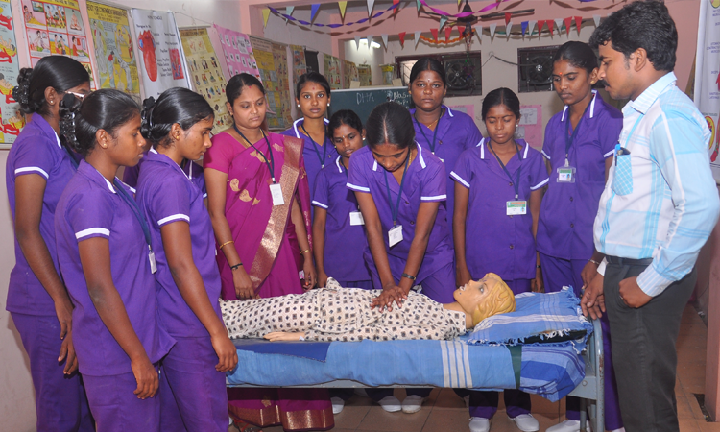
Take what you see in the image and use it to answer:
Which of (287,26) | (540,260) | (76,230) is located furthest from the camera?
(287,26)

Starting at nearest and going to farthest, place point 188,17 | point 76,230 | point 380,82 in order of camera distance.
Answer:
point 76,230, point 188,17, point 380,82

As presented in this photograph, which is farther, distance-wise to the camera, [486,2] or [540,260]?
[486,2]

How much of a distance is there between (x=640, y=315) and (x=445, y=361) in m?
0.64

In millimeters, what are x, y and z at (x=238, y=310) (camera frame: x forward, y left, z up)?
(2381, 527, -410)

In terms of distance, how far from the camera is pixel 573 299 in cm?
235

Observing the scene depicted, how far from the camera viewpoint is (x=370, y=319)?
2.24 m

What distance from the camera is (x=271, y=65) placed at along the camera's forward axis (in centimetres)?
504

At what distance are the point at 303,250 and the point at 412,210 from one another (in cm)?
62

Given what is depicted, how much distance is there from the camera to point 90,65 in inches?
112

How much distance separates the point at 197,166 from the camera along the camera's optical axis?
2750 millimetres

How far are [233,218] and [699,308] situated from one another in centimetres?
399

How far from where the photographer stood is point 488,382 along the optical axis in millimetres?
1896

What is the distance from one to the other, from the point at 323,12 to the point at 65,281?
543cm

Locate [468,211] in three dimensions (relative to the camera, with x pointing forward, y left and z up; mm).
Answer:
(2793, -555, 22)

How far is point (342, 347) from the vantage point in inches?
78.9

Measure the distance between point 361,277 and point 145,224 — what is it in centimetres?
150

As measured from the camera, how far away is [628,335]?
1666 mm

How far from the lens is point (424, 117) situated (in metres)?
3.04

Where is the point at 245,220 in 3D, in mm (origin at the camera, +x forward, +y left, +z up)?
(2578, 539, -20)

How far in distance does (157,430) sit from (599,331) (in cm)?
154

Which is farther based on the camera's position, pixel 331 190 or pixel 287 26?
pixel 287 26
